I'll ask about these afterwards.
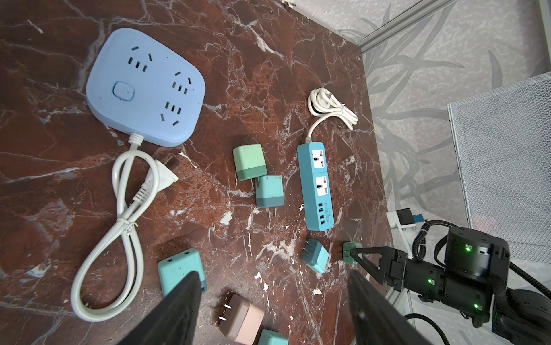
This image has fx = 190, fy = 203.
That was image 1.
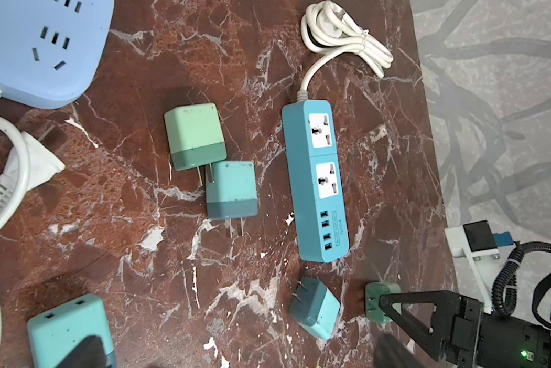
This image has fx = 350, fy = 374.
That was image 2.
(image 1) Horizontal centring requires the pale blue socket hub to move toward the right.
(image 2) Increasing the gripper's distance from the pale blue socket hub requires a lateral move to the right.
